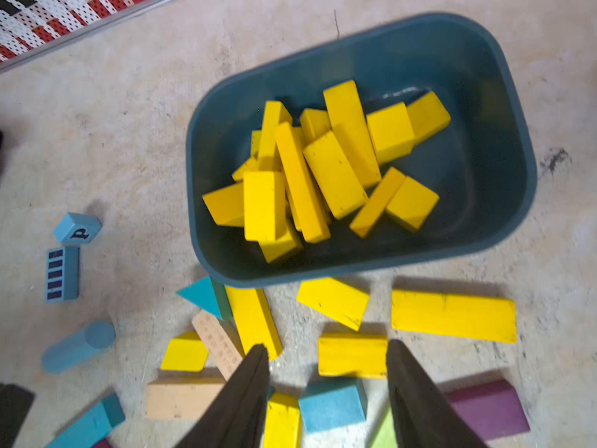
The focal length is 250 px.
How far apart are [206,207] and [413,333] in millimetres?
203

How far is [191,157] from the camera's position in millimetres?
218

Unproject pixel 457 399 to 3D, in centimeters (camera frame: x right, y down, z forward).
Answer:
(12.2, 12.6, 18.2)

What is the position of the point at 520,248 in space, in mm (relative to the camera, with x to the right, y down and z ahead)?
(184, 19, 189)

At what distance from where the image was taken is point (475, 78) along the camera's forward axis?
0.584 ft

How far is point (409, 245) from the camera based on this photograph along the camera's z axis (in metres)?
0.208

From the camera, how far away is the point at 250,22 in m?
0.305

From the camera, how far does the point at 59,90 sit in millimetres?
388

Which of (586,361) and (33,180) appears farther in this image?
(33,180)

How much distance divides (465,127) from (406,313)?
0.159 m

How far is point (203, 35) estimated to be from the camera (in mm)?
324

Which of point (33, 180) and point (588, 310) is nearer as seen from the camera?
point (588, 310)

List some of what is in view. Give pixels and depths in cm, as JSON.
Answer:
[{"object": "dark teal plastic bin", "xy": [507, 116], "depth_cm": 15.2}, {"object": "short yellow wooden brick", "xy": [350, 355], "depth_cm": 20.7}]

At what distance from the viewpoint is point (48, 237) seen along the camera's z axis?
35.3 cm

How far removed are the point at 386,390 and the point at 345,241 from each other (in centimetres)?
12.3

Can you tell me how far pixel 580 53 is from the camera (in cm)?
19.2

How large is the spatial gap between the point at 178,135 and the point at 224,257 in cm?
17.6
